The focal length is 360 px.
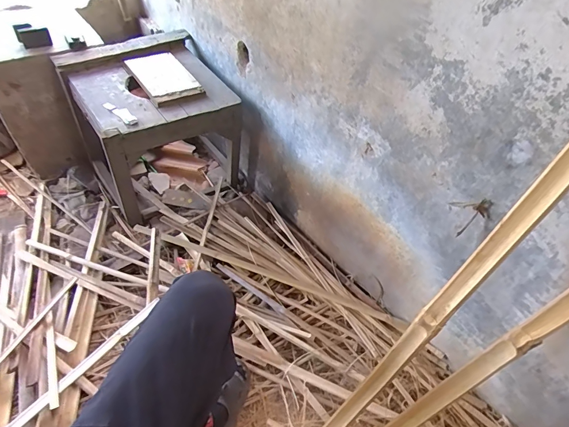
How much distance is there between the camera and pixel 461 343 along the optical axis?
0.881m

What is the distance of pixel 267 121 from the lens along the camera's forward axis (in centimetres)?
110.4

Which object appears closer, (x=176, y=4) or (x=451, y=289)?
(x=451, y=289)

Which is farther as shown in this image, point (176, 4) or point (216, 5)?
point (176, 4)

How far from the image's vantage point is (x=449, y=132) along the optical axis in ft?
2.174

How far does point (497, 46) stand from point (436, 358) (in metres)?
0.769

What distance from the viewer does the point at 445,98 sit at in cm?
64.0

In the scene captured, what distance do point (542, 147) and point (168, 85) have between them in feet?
3.100

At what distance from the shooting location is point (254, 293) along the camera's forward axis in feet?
3.512

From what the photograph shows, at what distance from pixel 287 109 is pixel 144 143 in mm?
409

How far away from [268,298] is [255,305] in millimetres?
43

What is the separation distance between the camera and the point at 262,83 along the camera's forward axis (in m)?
1.034

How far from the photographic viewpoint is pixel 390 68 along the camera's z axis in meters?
0.699

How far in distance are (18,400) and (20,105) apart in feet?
2.569

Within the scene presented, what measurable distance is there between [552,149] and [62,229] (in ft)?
4.150

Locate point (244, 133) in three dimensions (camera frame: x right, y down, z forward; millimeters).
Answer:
(-139, -279, 1245)

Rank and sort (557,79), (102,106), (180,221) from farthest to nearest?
(180,221) → (102,106) → (557,79)

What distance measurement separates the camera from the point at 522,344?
21.73 inches

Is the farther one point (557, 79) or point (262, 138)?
point (262, 138)

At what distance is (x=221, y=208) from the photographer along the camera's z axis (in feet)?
4.007

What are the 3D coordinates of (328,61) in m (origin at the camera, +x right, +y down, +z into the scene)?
(0.101, -0.349, 0.818)

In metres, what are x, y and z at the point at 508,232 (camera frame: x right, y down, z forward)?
(0.341, 0.029, 0.540)

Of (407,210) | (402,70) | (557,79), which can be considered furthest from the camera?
(407,210)
